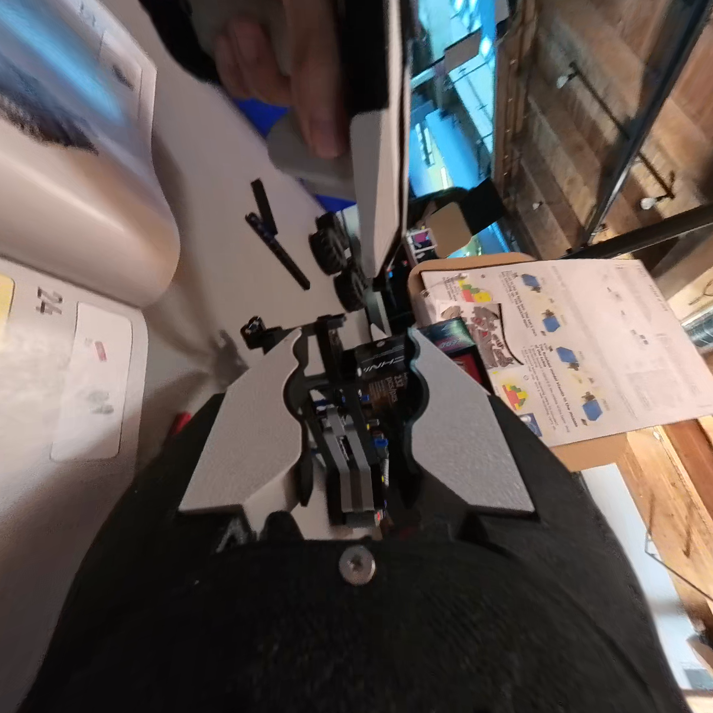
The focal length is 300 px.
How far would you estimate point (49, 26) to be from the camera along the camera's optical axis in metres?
0.132

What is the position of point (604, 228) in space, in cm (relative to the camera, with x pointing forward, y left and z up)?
(423.9, -351.8, 180.8)

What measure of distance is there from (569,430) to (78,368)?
0.480 m

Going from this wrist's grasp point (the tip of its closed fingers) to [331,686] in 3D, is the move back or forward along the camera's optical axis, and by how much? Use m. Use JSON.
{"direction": "back", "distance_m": 0.114}

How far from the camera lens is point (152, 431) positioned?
120mm

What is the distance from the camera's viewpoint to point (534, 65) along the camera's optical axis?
15.288 ft

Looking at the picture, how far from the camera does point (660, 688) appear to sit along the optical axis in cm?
4.1

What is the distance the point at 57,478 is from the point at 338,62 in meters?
0.166

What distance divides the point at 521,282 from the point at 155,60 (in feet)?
1.615

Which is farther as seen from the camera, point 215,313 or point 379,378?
point 379,378

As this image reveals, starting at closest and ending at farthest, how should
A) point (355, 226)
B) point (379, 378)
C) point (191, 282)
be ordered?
point (191, 282) → point (379, 378) → point (355, 226)

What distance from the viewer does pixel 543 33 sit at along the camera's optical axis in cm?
420.6

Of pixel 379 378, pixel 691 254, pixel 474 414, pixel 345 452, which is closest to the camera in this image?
pixel 474 414

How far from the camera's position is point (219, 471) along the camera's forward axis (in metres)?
0.069

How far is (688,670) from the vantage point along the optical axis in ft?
14.433

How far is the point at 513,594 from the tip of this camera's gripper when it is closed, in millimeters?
121

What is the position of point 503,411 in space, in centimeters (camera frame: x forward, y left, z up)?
(8.6, -4.2, -1.6)

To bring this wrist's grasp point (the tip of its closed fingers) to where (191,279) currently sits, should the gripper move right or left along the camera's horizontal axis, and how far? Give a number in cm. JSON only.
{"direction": "left", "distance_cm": 9.1}

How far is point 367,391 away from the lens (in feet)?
1.038

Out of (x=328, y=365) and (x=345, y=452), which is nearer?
(x=328, y=365)

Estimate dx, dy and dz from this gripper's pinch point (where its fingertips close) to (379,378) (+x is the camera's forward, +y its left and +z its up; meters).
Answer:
(0.162, -0.024, -0.038)

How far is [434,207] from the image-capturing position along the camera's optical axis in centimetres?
198.0

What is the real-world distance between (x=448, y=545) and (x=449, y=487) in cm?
1.5

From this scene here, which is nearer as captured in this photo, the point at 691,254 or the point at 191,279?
the point at 191,279

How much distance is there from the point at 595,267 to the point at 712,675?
721.7 cm

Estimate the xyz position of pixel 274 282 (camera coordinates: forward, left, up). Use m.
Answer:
(0.252, 0.069, 0.062)

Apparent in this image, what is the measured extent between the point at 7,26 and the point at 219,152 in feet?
0.439
